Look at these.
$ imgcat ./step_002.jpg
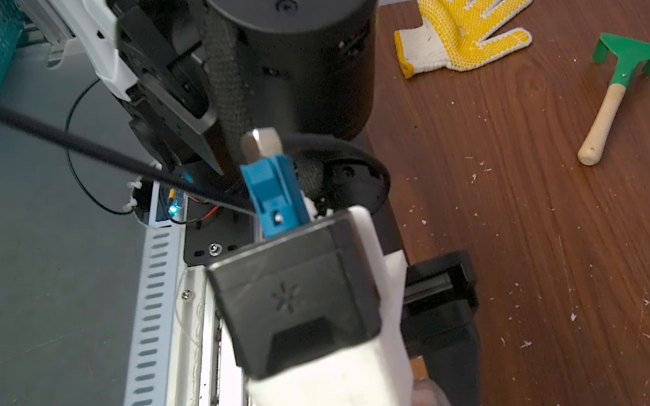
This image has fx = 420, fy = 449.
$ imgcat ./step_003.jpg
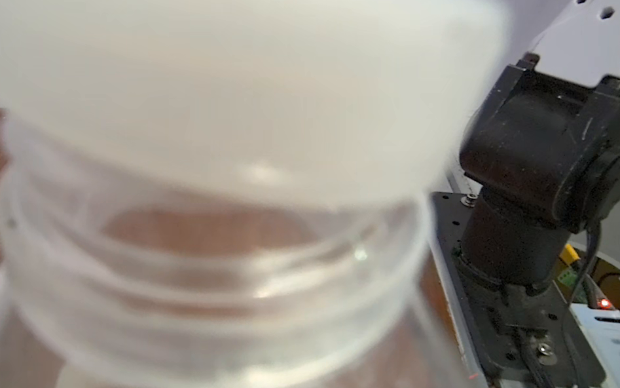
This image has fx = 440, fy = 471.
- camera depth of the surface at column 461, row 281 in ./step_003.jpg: 38 cm
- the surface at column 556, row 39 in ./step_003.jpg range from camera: 31 cm
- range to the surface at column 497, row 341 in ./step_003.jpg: 34 cm
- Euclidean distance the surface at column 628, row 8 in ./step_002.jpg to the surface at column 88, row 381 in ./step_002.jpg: 75 cm
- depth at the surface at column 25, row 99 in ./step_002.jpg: 65 cm
